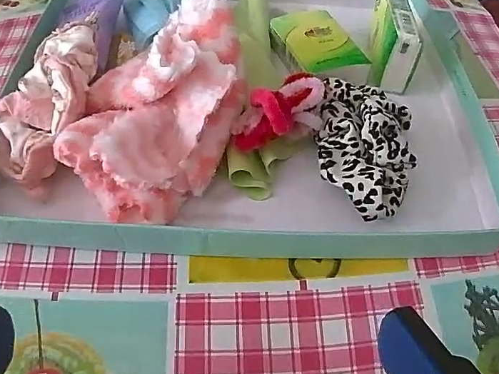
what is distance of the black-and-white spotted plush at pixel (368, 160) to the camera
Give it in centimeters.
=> Its depth is about 21.1cm.
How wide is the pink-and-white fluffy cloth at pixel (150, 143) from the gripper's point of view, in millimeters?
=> It's about 105mm across.
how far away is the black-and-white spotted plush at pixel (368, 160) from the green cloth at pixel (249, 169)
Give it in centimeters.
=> Around 6.2cm, point to point.
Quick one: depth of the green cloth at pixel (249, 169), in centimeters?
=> Maybe 21.9cm.
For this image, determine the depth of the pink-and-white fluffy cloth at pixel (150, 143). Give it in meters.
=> The depth is 0.208m.
